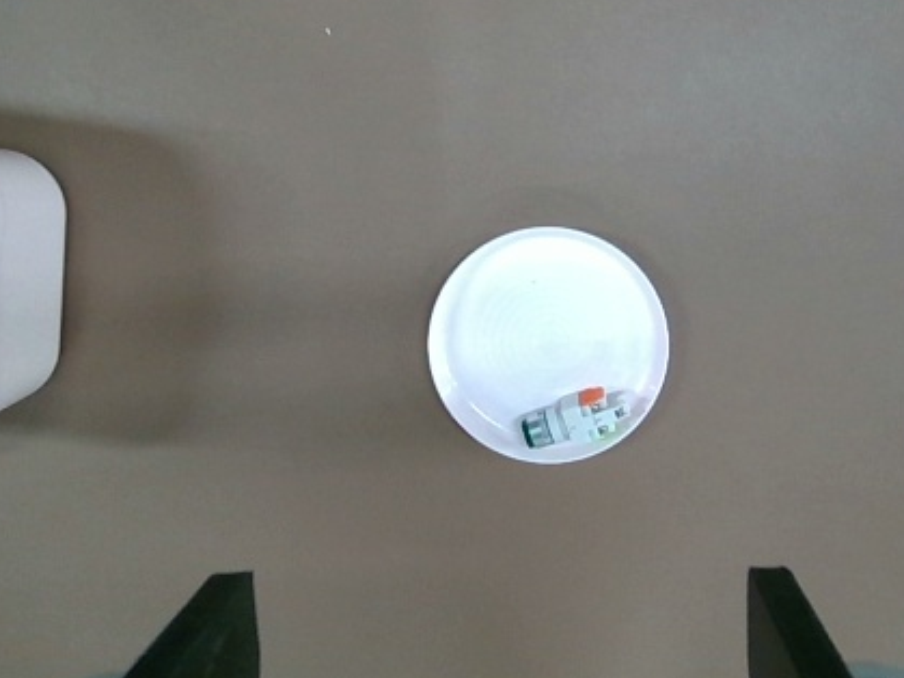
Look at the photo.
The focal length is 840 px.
[request] camera to the white plate distance pls
(Unit: m) Digits only.
[reply] 0.652
[request] will need to grip the white plate, how wide is it
(Unit: m) Digits only.
[reply] 0.185
